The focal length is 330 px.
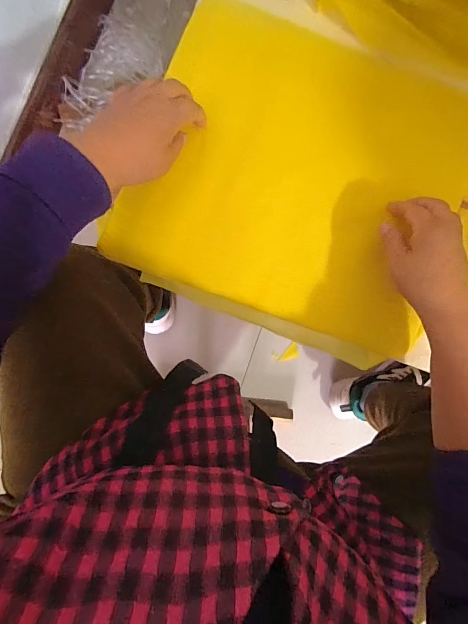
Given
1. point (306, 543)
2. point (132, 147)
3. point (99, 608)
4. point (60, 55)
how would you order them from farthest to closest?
point (60, 55), point (132, 147), point (306, 543), point (99, 608)

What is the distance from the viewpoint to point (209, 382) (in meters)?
0.355

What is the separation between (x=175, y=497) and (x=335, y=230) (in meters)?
0.296

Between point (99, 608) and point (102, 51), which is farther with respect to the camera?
point (102, 51)

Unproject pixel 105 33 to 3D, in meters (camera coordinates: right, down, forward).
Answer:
(-0.305, -0.662, 0.757)

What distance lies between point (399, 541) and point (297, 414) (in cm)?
45.3

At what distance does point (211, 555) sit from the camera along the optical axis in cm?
18.4

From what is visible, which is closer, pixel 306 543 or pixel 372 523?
pixel 306 543

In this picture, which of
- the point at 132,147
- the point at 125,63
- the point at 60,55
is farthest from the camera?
the point at 125,63

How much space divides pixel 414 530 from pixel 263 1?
60.3cm

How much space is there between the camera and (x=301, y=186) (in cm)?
36.0

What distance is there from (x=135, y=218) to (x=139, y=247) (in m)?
0.031

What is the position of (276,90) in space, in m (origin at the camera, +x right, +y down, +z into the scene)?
(0.047, -0.242, 0.347)

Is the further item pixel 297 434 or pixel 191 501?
pixel 297 434

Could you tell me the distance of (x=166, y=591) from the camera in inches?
6.70

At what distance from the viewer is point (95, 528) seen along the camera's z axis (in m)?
0.192

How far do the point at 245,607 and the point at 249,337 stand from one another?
2.066 ft

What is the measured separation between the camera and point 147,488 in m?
0.221

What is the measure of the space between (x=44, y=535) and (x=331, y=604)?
159 mm

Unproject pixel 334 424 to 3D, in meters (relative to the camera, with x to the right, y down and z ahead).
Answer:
(0.238, 0.260, 0.795)

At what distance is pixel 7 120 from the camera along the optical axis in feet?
2.050

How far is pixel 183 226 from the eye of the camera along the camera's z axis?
361mm

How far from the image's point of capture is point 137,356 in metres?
0.387
